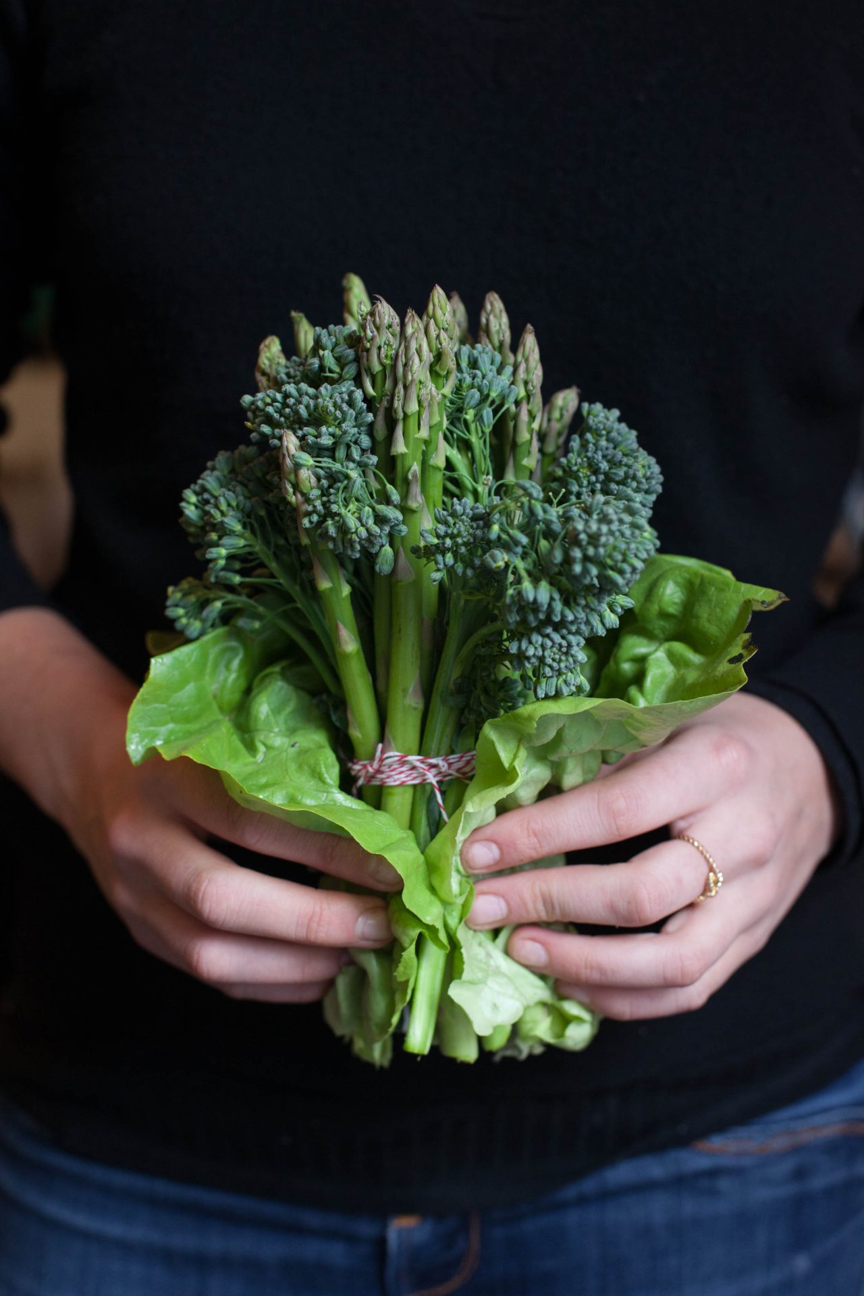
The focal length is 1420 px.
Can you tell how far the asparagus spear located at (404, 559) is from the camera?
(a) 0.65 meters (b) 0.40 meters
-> (b) 0.40 meters
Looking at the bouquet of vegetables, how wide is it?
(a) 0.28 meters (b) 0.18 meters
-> (b) 0.18 meters
